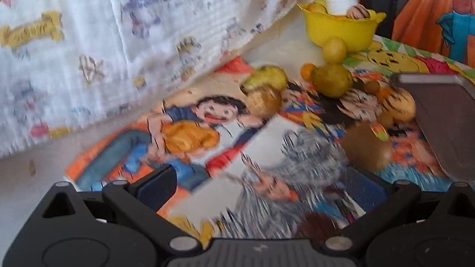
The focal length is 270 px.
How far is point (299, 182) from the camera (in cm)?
26.9
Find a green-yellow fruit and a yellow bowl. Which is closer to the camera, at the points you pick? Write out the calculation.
Green-yellow fruit: at (331, 81), depth ~ 40.5 cm
Yellow bowl: at (323, 26), depth ~ 56.5 cm
Depths: 40.5 < 56.5
Answer: green-yellow fruit
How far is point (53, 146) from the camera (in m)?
0.24
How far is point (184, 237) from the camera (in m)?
0.06
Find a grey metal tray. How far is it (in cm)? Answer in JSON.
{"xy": [474, 144], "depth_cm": 30.8}
